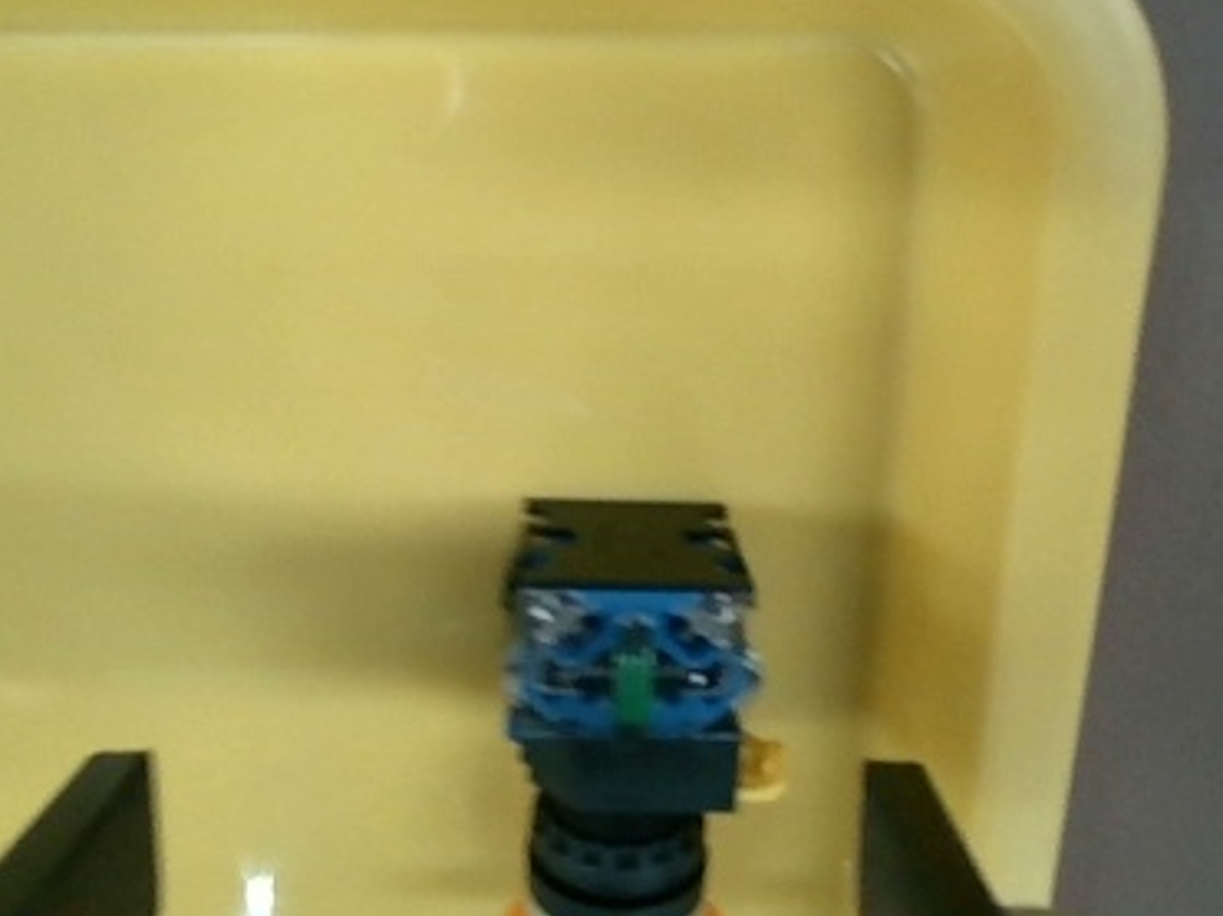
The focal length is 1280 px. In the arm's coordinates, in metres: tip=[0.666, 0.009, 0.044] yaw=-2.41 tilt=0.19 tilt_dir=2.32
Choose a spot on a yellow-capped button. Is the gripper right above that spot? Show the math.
Yellow-capped button: pixel (627, 772)
Spot straight below the gripper: (527, 708)
Gap right in the picture ≈ 0.015 m
Gap up in the picture ≈ -0.009 m
Picture right, in the arm's axes = (cos(yaw), sin(yaw)) = (cos(-2.41), sin(-2.41)) = (-0.744, -0.668)
Picture up, in the arm's axes = (-sin(yaw), cos(yaw)) = (0.668, -0.744)
Move = gap right × picture right + gap up × picture up = 0.015 × (-0.744, -0.668) + (-0.009) × (0.668, -0.744) = (-0.017, -0.003) m
Target = tip + move = (0.666, 0.009) + (-0.017, -0.003) = (0.649, 0.006) m
Distance to move = √((-0.017)² + (-0.003)²) = 0.017 m
Lined up (within 0.02 m)? 0.017 < 0.02, so yes
